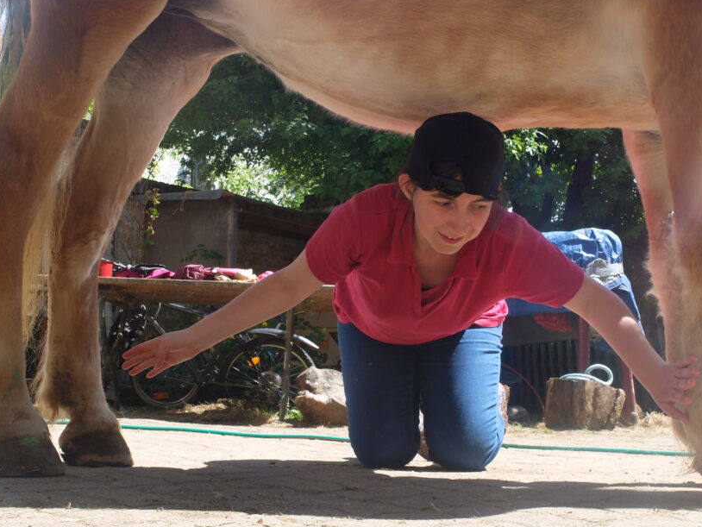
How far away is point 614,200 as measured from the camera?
44.2 ft

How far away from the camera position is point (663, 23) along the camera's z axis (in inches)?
96.0

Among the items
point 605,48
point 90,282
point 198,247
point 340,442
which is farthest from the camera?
point 198,247

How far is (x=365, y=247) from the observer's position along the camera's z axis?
9.09ft

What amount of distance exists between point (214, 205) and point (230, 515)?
10.9m

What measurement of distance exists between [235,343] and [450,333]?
5584 millimetres

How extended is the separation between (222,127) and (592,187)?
6.00m

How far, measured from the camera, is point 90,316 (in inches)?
122

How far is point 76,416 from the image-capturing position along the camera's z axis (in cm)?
300

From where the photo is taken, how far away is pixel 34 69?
8.74 feet

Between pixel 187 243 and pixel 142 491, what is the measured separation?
10.7 m

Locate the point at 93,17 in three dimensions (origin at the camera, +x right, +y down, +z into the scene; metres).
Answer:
(-0.77, -0.73, 2.59)

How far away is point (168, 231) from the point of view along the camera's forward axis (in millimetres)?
13062

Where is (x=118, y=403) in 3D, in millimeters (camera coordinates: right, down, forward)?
(-2172, 1305, 8192)

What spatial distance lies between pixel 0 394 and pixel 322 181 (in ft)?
33.2

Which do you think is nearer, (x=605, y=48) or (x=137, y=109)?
(x=605, y=48)

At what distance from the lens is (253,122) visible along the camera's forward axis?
42.2 ft

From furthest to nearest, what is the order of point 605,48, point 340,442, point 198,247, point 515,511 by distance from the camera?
point 198,247 → point 340,442 → point 605,48 → point 515,511

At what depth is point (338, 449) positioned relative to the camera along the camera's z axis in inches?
168

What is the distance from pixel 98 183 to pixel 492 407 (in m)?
1.75

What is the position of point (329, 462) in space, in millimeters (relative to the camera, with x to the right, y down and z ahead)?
(-87, 791, 3465)

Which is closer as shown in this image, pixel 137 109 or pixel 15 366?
pixel 15 366

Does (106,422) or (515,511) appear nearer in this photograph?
(515,511)
